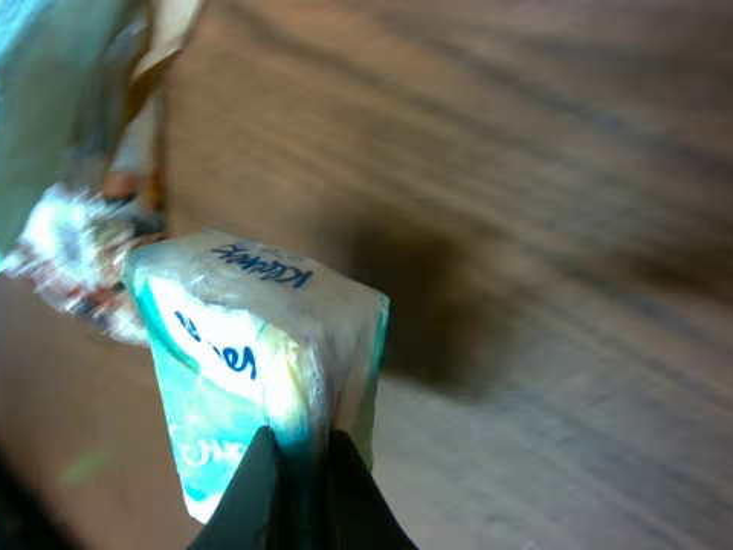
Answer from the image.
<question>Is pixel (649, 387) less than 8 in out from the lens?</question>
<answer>Yep.</answer>
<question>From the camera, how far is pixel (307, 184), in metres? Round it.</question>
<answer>About 0.15 m.</answer>
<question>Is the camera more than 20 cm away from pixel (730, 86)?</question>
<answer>Nope.</answer>
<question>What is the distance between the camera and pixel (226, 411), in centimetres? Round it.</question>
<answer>About 9 cm.</answer>
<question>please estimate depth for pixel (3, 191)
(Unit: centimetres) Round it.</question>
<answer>About 13 cm.</answer>
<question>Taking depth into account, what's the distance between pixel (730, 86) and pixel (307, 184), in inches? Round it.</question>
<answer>About 4 in.</answer>
